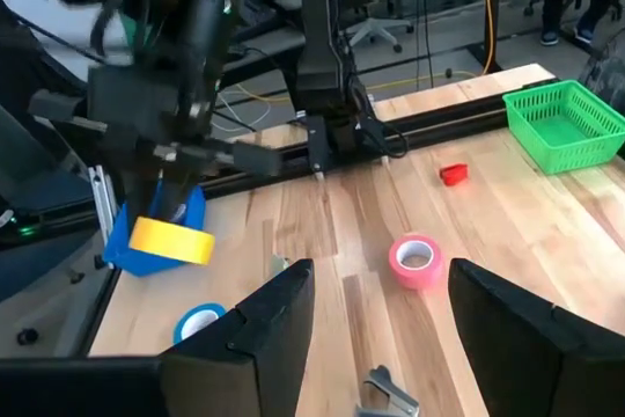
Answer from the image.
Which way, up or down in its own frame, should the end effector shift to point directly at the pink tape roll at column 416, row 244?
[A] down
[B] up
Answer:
A
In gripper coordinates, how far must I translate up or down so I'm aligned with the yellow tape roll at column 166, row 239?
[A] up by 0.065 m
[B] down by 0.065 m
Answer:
B
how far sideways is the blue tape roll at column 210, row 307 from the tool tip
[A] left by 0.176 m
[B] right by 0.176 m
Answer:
A
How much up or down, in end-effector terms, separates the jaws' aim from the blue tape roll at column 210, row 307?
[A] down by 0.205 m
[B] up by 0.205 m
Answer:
A
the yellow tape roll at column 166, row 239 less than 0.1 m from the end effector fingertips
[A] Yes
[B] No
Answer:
B
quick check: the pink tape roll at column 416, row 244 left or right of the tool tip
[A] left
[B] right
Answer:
B
